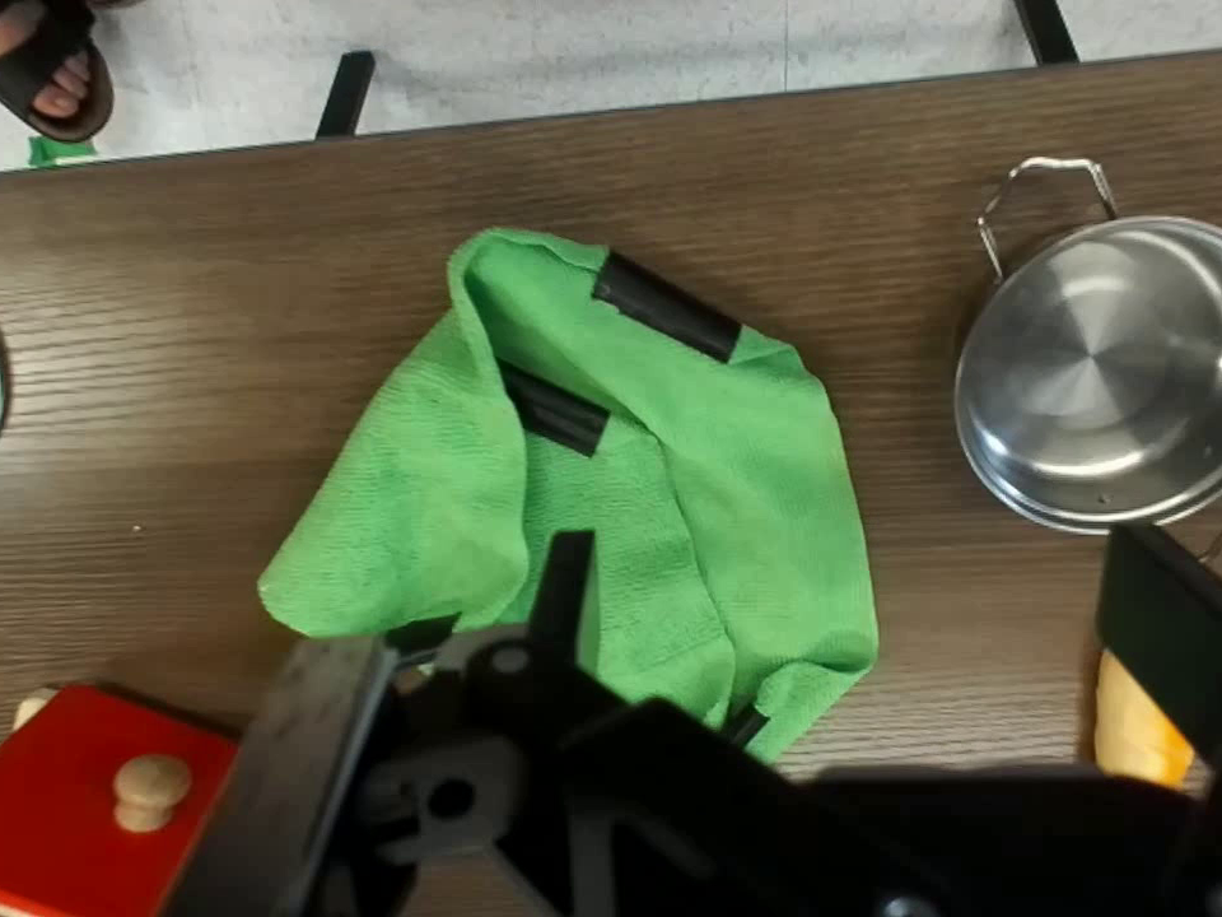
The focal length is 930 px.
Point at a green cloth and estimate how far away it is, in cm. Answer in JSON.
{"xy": [732, 622], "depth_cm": 35.0}
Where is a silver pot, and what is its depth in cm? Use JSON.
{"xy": [1129, 367], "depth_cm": 31.0}
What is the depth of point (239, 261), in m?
0.320
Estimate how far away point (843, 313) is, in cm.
31.1
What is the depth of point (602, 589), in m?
0.342
